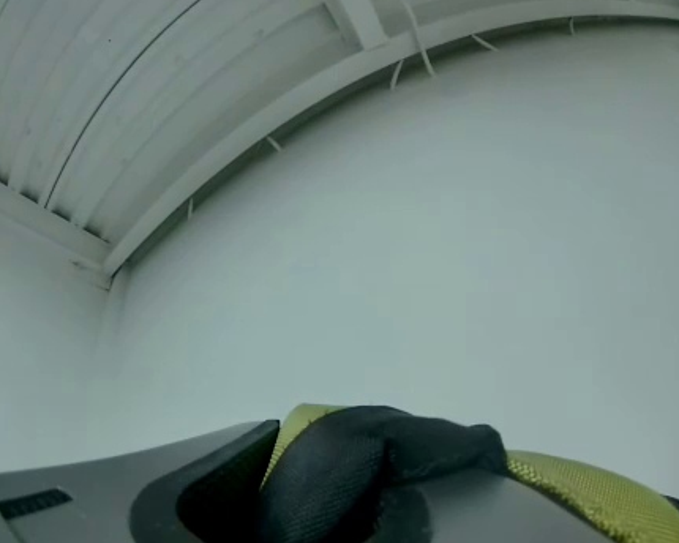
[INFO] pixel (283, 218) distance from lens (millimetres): 824
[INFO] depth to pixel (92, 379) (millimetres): 787
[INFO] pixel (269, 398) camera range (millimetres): 513
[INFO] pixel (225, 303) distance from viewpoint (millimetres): 735
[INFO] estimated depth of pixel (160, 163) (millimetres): 987
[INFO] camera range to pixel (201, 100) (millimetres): 869
